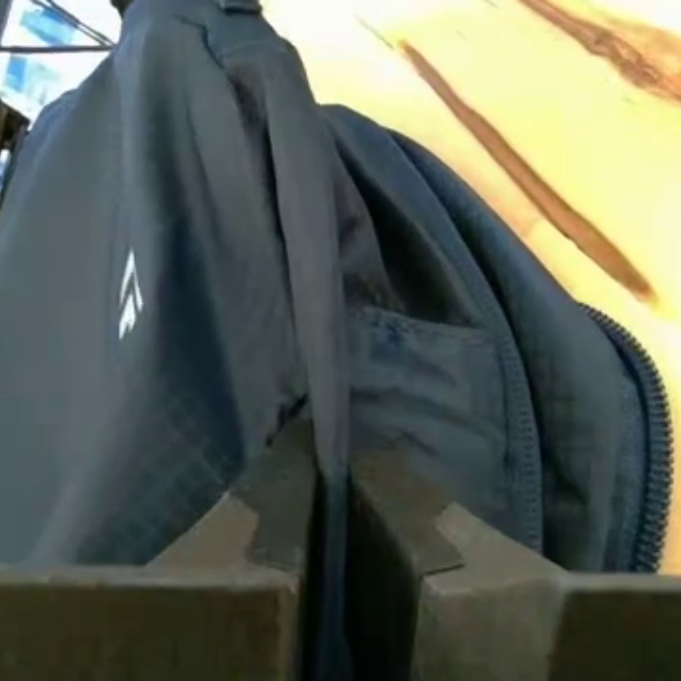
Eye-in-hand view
Tell me the horizontal and vertical moves to align the end effector with the small white logo located at (131, 290). Answer in m. Just the number. Count right and down as positive. Answer: -0.038, -0.022
Tell me the horizontal and vertical moves to align the end effector with the black zipper strip. Answer in m. Just the number. Use signs: + is right and down. Answer: 0.062, 0.003
How far forward of the tool tip is the small white logo located at (131, 290), along the tool axis in m? Just the number. Answer: 0.028
